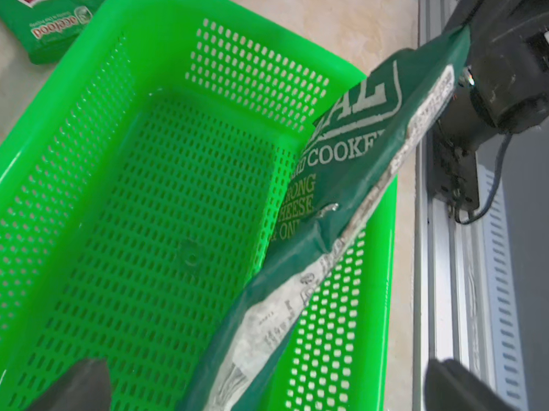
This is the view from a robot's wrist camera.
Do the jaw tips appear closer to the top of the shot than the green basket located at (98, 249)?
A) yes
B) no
B)
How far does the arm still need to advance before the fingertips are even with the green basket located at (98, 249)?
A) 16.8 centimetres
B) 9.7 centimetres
A)
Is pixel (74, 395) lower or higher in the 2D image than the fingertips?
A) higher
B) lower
B)
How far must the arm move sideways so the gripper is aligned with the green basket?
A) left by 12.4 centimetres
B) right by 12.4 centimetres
A)
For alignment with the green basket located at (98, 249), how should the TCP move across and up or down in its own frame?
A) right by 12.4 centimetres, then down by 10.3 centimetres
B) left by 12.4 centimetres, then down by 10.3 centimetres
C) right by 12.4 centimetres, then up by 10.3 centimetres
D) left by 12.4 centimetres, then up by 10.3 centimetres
B)
